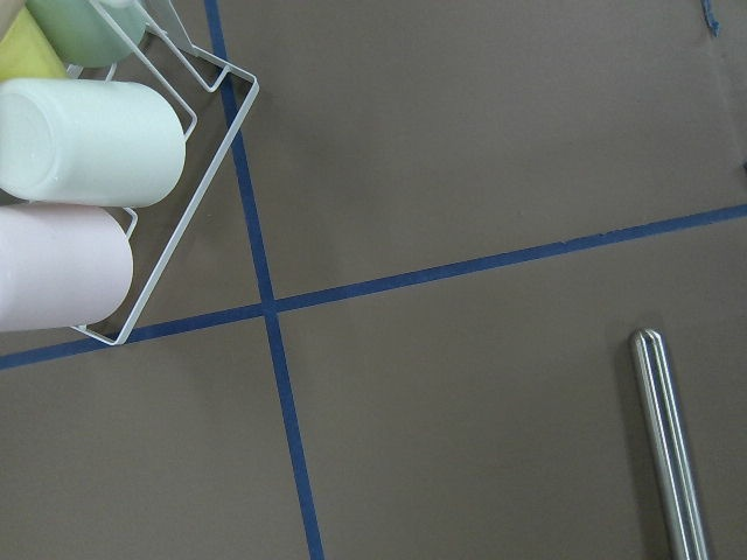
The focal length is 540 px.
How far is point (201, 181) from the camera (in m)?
0.41
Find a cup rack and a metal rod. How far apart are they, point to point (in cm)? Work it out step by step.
Cup rack: at (172, 23), depth ≈ 39.0 cm
Metal rod: at (647, 343), depth ≈ 40.7 cm
Difference in the image plane ≈ 42.0 cm
Depth difference = 40.7 - 39.0 = 1.7 cm
Straight-line distance = √(difference in the image plane² + depth difference²) = √(42.0² + 1.7²) = 42.0 cm
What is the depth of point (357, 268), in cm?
41.6
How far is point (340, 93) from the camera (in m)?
0.43
